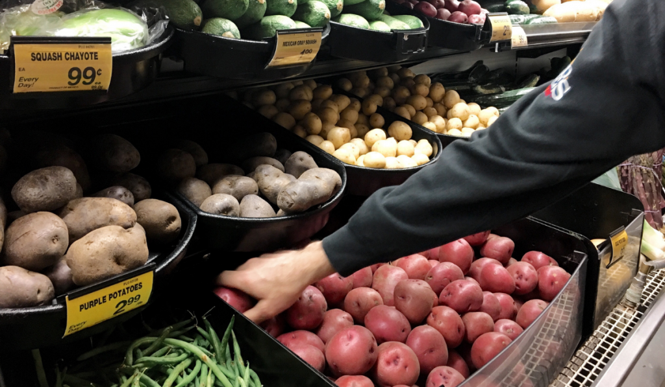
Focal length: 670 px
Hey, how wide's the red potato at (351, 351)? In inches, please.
The red potato at (351, 351): about 2.8 inches.

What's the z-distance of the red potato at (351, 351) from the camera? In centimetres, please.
The depth is 85.9 centimetres.

